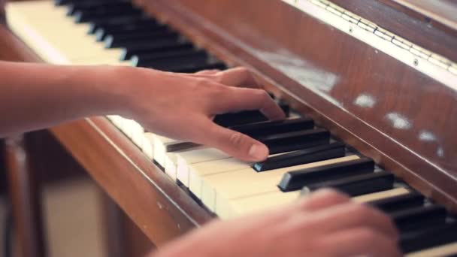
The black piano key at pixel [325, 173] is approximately 1 centimeter in width.
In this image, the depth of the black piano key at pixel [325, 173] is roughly 84 centimeters.
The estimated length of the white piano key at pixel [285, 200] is 14 centimeters.
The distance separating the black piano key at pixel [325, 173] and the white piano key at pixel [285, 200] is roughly 5 centimeters.
